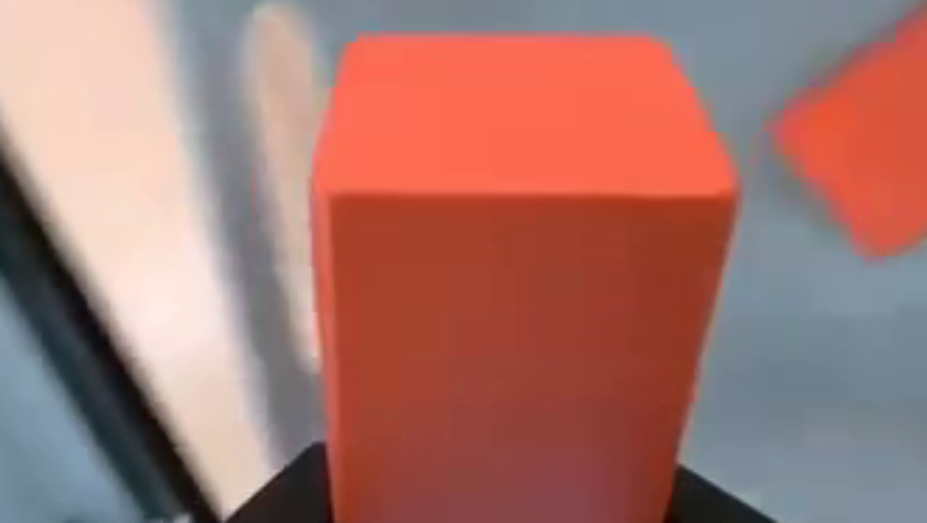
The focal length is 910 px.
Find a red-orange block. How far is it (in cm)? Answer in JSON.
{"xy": [518, 299], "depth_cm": 6.9}
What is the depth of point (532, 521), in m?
0.081
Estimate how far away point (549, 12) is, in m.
0.171
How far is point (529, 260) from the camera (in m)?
0.067
